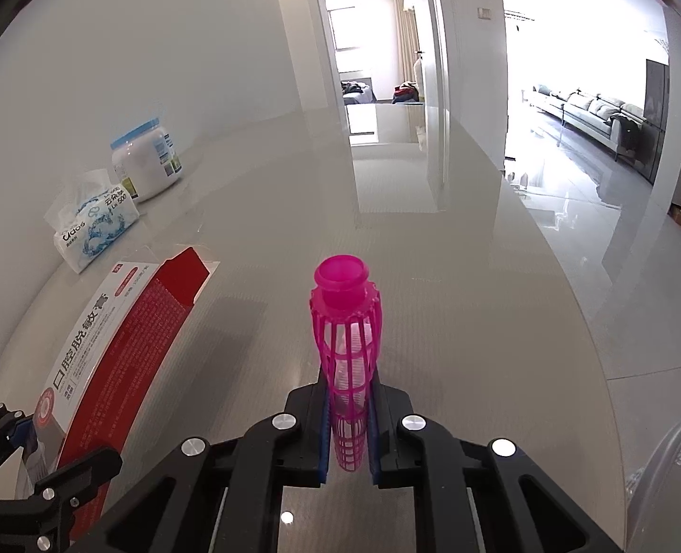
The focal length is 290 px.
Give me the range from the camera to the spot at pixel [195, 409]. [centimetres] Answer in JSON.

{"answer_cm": 15.3}

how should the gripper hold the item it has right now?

Gently, so the mesh sides don't get crushed

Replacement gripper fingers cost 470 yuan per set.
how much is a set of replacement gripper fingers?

470 yuan

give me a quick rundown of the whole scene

A black gripper is holding a bright pink mesh-like item over a glossy, pale tabletop. On the left there's a red and white box, partly by another black gripper, with a tissue pack and a blue-lidded jar further back. Beyond the table are a doorway to another room and a bright living area with a sofa.

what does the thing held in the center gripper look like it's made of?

Thin, flexible plastic

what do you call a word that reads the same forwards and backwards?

It's called a palindrome, like "level".

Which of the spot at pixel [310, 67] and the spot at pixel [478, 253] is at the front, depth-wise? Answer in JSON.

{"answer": "spot at pixel [478, 253]"}

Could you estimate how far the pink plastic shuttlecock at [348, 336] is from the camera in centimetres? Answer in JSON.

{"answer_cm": 8.1}

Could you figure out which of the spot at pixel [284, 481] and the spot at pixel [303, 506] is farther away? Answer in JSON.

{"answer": "spot at pixel [303, 506]"}

